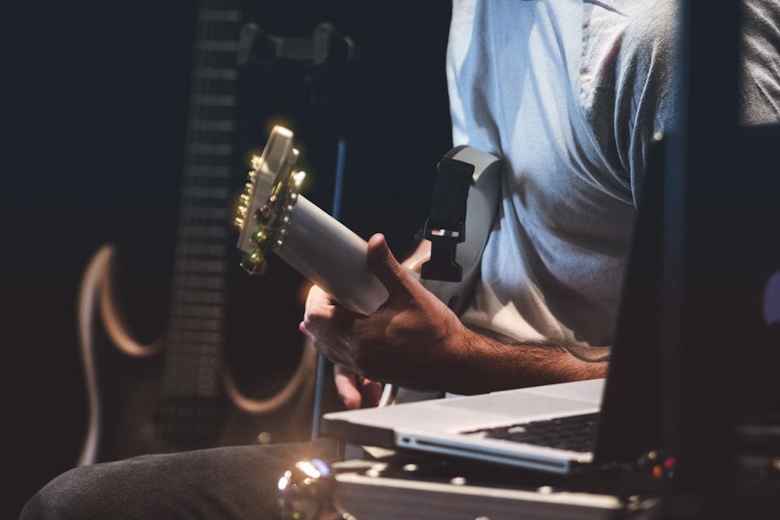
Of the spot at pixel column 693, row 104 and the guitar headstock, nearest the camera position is the spot at pixel column 693, row 104.
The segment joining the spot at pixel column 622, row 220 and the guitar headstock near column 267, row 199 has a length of 55 centimetres.
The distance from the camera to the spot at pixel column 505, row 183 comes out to 181 centimetres.
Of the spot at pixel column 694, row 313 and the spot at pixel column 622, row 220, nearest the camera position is the spot at pixel column 694, row 313.
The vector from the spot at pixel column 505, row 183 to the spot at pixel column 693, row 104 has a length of 94 centimetres.
